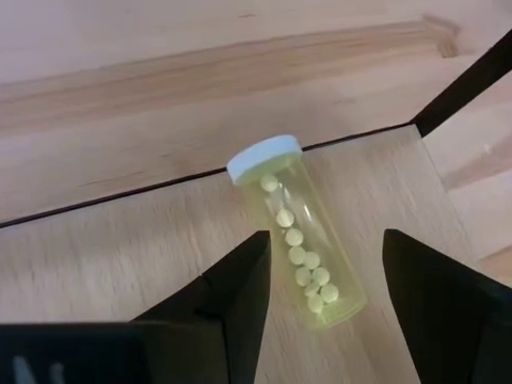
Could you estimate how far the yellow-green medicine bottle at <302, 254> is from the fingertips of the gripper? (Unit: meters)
0.020 meters
